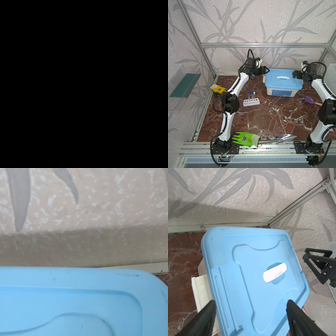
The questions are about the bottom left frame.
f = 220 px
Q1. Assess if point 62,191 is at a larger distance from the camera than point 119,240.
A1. No.

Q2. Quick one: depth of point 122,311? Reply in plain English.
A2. The range from the camera to point 122,311 is 157 millimeters.

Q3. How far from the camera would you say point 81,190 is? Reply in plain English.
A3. Measured from the camera, point 81,190 is 312 millimeters away.

